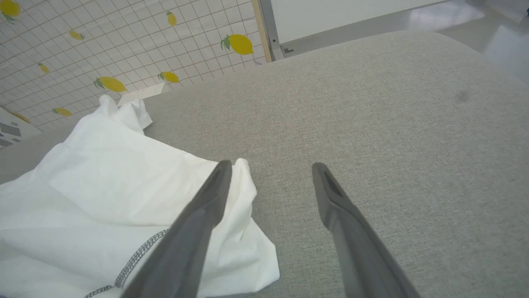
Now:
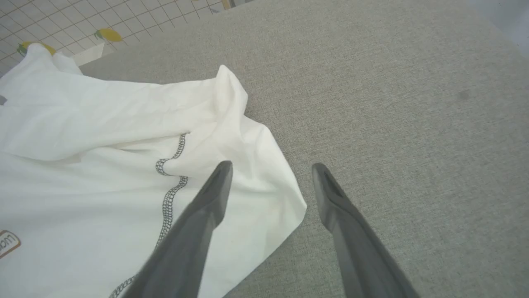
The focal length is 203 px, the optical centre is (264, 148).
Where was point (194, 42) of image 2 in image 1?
[254, 81]
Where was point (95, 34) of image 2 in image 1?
[158, 75]
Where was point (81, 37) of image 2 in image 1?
[147, 77]
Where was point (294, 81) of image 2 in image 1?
[339, 111]
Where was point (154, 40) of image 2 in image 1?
[222, 79]
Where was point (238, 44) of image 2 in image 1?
[291, 83]
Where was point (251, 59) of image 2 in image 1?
[302, 94]
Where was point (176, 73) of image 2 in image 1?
[241, 102]
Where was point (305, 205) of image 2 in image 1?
hidden
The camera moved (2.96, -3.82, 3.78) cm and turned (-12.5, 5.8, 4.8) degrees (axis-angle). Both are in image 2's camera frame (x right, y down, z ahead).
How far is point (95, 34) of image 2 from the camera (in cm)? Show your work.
In image 1: (158, 75)
Lens distortion: too large to triangulate
Depth by eye ≈ 64.4 cm
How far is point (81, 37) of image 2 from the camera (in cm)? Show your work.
In image 1: (147, 77)
Lens distortion: too large to triangulate
Depth by eye ≈ 64.2 cm
